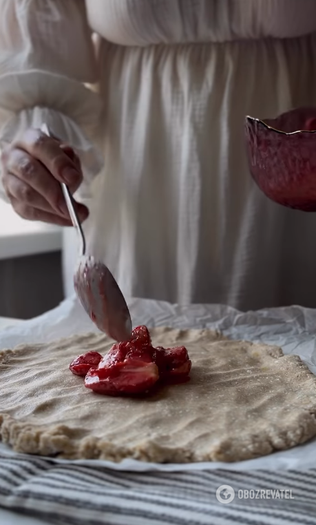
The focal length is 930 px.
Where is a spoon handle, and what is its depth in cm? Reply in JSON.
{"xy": [69, 205], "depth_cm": 79.4}
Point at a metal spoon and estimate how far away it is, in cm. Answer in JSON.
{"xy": [97, 285], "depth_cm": 71.9}
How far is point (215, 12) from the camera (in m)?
0.870
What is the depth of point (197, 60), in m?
0.923
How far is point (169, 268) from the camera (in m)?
1.001
